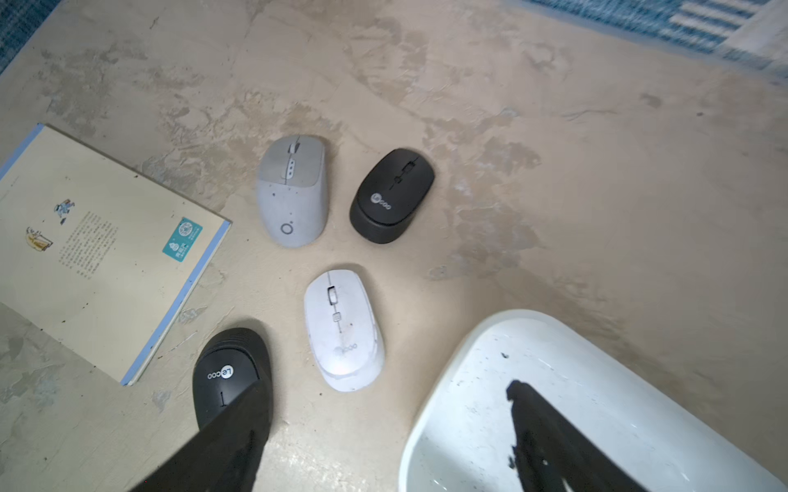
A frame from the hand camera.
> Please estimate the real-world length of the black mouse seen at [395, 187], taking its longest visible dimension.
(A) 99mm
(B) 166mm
(A) 99mm
